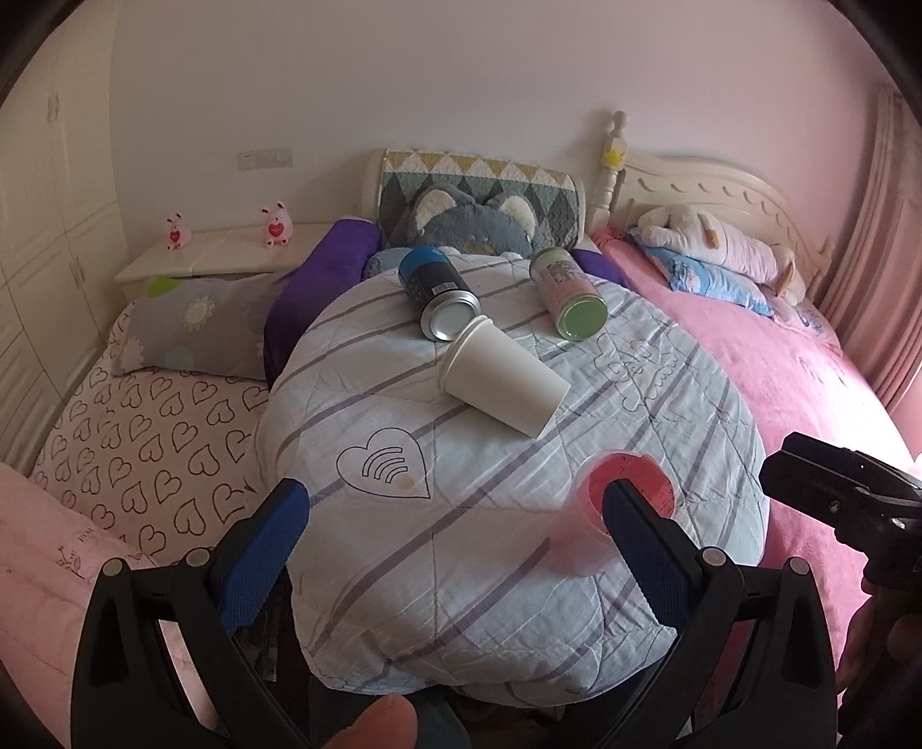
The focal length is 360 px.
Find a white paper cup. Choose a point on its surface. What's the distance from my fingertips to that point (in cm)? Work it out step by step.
Where the fingertips would meet: at (452, 471), depth ≈ 13.1 cm
White paper cup: at (484, 367), depth ≈ 26.3 cm
Forward = object depth - fingertip depth = 26.3 - 13.1 = 13.2 cm
Right of the fingertips ≈ 2.4 cm
Down from the fingertips ≈ -4.3 cm
Distance = √(forward² + right² + down²) = √(13.2² + 2.4² + (-4.3)²) = 14.1 cm
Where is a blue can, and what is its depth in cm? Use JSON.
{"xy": [446, 302], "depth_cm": 33.2}
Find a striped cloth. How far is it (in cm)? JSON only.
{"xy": [424, 578], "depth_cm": 19.1}
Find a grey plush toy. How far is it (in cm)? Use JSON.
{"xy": [446, 216], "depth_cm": 94.0}
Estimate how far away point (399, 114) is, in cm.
97.1
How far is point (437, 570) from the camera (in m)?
0.20
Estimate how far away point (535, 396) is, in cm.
25.7
